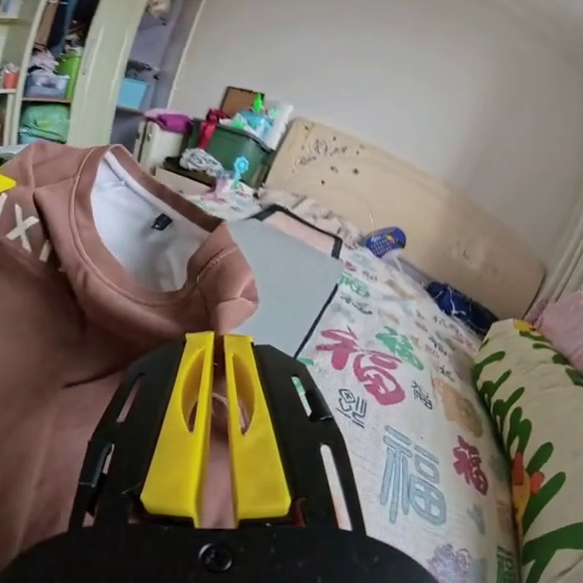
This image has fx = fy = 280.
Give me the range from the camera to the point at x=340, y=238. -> 1.86 m
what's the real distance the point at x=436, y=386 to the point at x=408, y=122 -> 2.18 m
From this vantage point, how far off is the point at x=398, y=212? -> 2.20 m
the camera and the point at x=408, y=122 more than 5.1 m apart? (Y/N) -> N
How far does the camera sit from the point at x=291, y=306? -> 0.75 m
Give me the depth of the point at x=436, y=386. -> 0.76 m
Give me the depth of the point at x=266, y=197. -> 1.97 m
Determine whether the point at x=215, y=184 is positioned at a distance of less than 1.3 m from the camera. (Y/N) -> N
